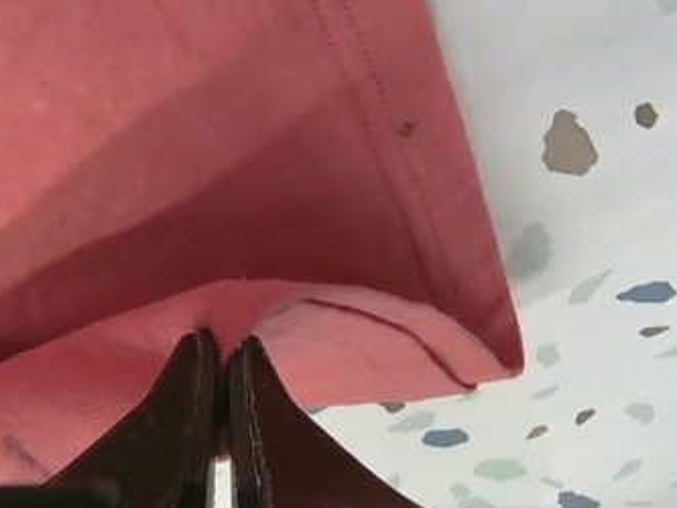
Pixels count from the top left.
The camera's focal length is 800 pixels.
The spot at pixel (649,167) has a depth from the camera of 20.5 centimetres.
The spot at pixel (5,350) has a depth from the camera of 22.8 centimetres.
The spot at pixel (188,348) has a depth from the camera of 13.1 centimetres.
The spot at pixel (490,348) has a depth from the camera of 22.9 centimetres.
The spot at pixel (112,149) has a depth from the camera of 18.7 centimetres.
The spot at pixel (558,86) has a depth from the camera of 18.6 centimetres.
